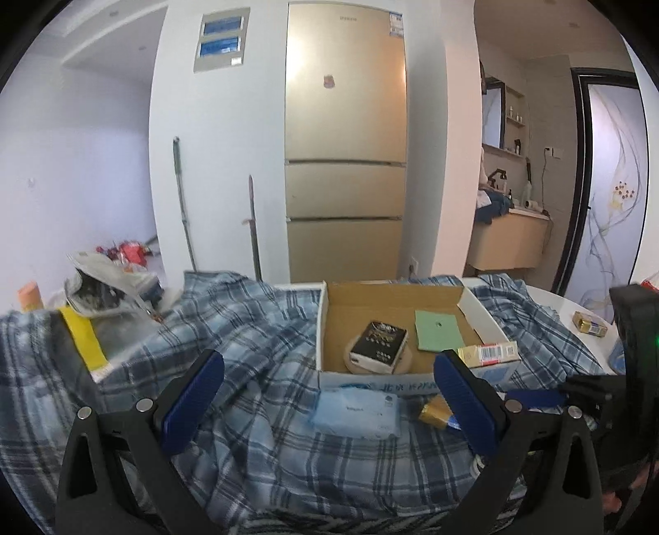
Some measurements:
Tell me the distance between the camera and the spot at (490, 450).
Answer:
Approximately 5.2 centimeters.
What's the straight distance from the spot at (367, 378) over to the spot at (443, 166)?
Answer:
About 123.4 centimeters, straight-line.
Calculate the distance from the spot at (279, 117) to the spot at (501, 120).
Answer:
roughly 166.5 centimeters
